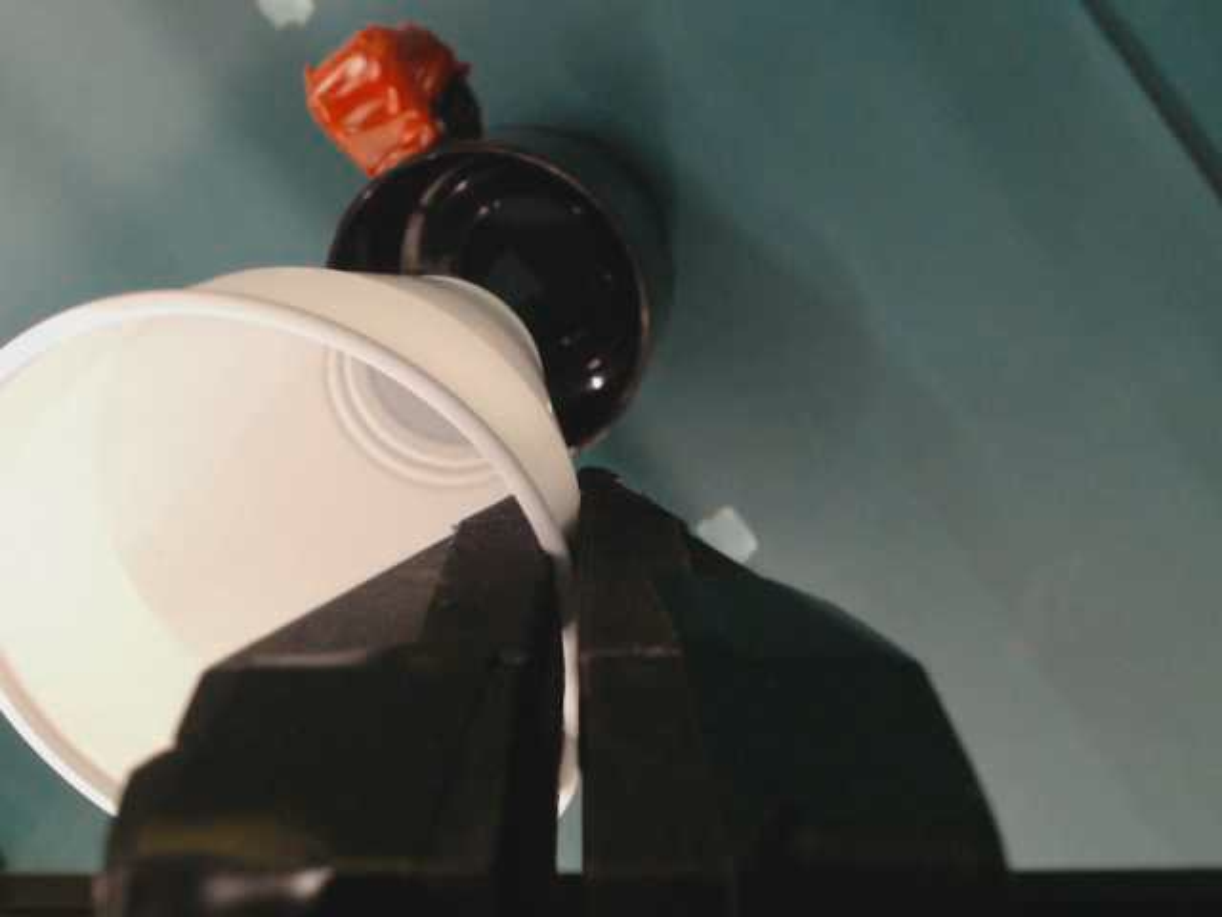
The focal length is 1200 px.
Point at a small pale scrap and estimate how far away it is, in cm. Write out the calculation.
Position in the image: (722, 530)
Edges: (709, 516), (750, 556)
Apparent size = sqrt((750 - 709)**2 + (556 - 516)**2) = 57 px
Actual size ~ 1.6 cm
Distance = focal length * actual size / apparent size = 1200 * 1.6 / 57 = 33.7 cm
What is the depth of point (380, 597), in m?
0.082
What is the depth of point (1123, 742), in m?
0.339
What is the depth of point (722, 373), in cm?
31.6
